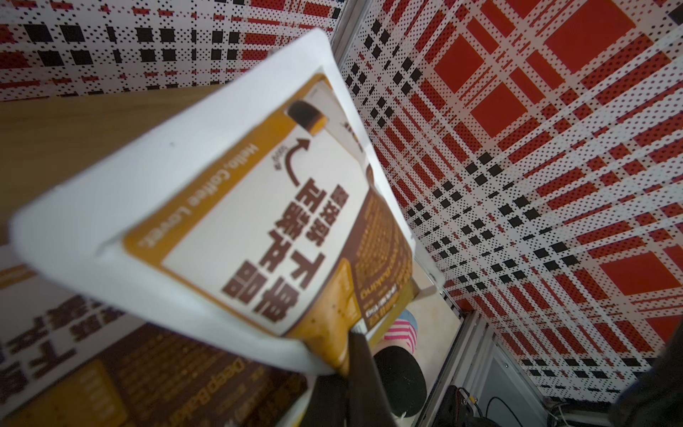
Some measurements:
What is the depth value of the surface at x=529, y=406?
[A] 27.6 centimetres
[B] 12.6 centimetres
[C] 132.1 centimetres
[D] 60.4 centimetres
D
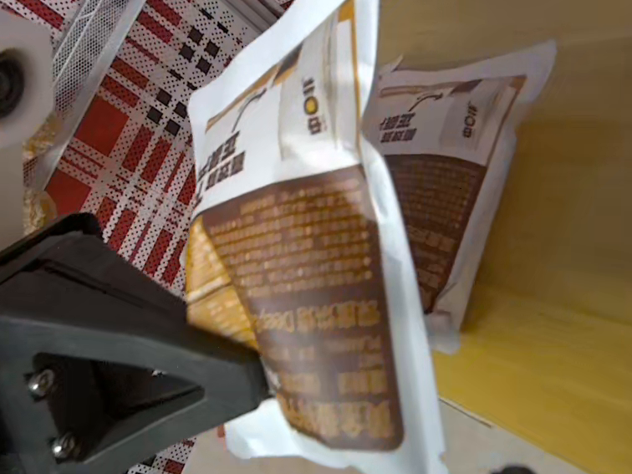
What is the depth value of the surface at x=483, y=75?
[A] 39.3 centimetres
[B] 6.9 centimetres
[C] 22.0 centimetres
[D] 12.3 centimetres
C
